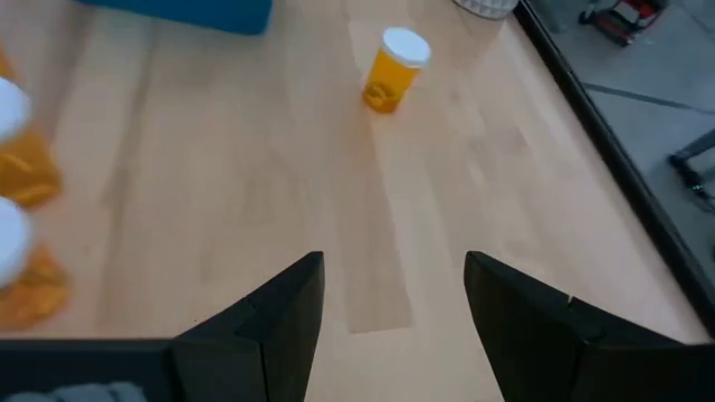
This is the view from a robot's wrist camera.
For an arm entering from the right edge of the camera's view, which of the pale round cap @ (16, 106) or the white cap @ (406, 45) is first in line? the white cap
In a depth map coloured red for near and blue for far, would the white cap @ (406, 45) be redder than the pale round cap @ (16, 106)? no
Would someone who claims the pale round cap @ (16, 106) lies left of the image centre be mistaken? no
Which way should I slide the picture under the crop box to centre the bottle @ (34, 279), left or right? right
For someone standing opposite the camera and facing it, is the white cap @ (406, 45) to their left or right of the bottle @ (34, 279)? left
